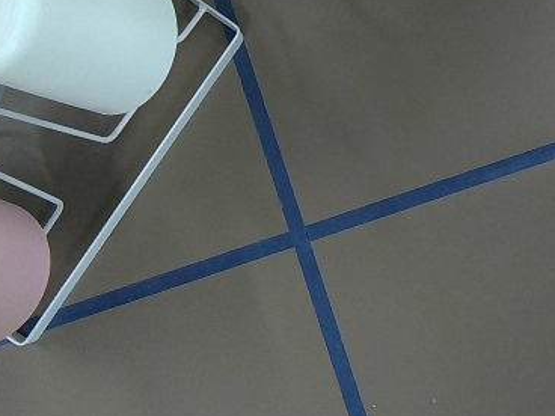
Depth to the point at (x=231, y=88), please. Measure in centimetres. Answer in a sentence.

It's roughly 43.4 centimeters from the lens.

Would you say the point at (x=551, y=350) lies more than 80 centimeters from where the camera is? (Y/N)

N

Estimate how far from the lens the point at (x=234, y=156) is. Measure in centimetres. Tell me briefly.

About 43.1 centimeters.

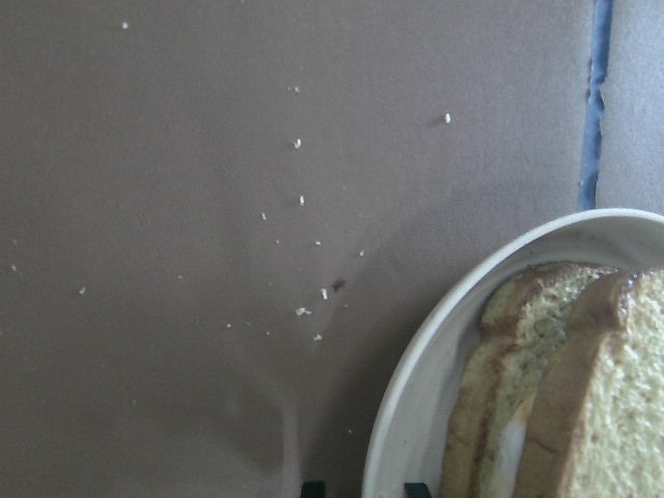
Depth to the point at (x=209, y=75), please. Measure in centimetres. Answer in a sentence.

It's roughly 15.3 centimeters from the lens.

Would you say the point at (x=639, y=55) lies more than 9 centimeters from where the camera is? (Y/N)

Y

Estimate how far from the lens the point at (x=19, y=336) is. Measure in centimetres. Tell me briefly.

About 13.8 centimeters.

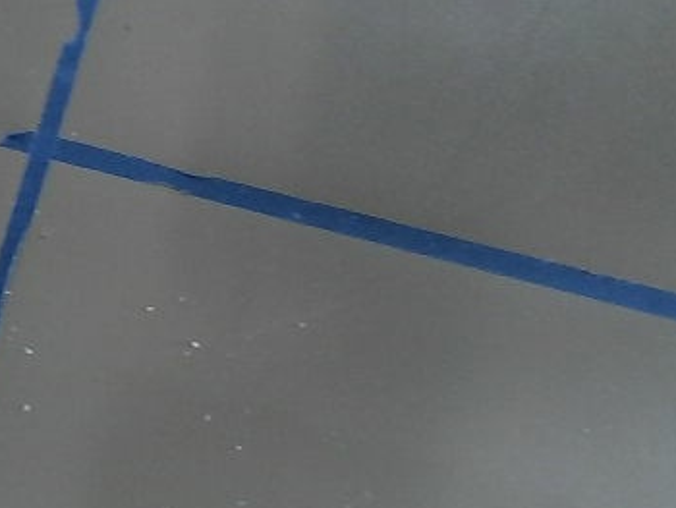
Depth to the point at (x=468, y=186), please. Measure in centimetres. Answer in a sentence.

It's roughly 36.2 centimeters from the lens.

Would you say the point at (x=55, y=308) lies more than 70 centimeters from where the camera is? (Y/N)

N

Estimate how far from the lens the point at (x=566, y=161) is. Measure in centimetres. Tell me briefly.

About 36.1 centimeters.

